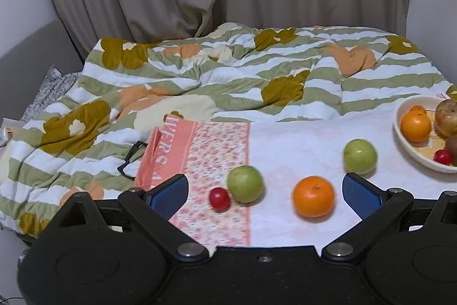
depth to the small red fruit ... 34.2 cm
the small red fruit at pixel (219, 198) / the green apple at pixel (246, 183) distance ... 4.5 cm
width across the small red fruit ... 3.1 cm
